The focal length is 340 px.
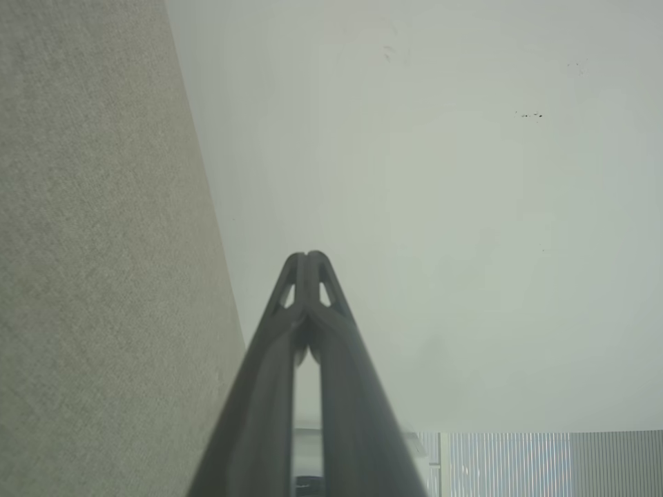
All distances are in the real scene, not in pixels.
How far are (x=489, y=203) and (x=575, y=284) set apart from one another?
0.282m

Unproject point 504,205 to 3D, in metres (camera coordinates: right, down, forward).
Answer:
(0.340, -0.085, 0.667)

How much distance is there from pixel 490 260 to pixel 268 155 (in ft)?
1.642

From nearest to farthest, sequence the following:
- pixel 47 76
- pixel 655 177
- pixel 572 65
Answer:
1. pixel 47 76
2. pixel 572 65
3. pixel 655 177

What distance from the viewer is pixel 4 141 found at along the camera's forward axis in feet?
0.423

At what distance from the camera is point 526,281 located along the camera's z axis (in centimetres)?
73.6

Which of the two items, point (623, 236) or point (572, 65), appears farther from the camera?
point (623, 236)

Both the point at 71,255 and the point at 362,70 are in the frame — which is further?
the point at 362,70

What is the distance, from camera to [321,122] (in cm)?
57.4

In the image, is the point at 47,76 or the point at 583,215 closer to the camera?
the point at 47,76

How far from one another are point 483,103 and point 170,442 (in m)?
0.623

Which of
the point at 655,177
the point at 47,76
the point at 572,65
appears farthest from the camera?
the point at 655,177

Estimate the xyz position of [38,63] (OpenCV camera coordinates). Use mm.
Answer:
(-135, -85, 143)

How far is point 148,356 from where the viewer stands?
0.232 meters

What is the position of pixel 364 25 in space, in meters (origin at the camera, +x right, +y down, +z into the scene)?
(0.049, -0.332, 0.489)

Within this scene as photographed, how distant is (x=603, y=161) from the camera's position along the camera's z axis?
2.009 ft

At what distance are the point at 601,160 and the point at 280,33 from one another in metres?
0.607

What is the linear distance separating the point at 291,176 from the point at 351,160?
0.383ft

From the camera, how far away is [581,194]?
2.127 ft

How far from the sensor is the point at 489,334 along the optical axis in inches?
32.12

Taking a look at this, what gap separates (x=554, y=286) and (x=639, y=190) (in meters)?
0.243

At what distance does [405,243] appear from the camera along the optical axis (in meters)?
0.723

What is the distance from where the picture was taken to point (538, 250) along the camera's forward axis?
0.698 meters
